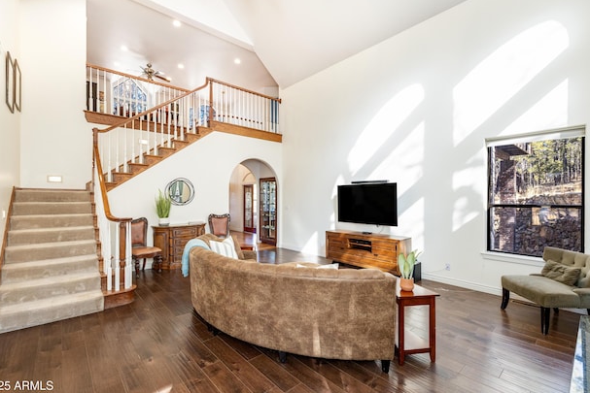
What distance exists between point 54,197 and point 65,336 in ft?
9.56

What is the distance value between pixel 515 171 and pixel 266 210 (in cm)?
625

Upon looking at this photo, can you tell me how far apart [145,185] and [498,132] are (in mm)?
6125

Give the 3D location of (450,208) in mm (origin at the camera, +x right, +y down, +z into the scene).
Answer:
(2471, 187, 4355)

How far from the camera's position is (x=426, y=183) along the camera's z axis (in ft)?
15.2

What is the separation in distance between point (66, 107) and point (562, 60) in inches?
317

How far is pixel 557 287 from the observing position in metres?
2.83

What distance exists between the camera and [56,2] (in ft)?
17.5

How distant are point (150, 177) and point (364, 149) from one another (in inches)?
172

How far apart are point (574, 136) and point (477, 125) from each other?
41.9 inches

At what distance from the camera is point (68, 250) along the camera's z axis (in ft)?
12.3

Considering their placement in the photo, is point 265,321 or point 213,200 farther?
point 213,200

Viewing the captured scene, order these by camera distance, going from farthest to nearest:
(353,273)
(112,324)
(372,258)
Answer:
(372,258)
(112,324)
(353,273)

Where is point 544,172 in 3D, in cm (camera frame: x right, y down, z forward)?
(333, -32, 366)

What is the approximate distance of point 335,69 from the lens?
6.24 metres

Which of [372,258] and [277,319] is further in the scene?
[372,258]

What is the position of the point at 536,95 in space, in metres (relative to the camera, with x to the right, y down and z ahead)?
(3.14, -1.32, 3.58)

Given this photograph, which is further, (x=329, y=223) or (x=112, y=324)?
(x=329, y=223)

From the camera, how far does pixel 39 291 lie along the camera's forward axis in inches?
124

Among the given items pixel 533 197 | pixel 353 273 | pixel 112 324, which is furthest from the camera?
pixel 533 197

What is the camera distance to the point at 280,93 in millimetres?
7686

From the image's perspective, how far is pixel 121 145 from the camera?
19.2 feet

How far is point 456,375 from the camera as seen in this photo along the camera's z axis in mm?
2147
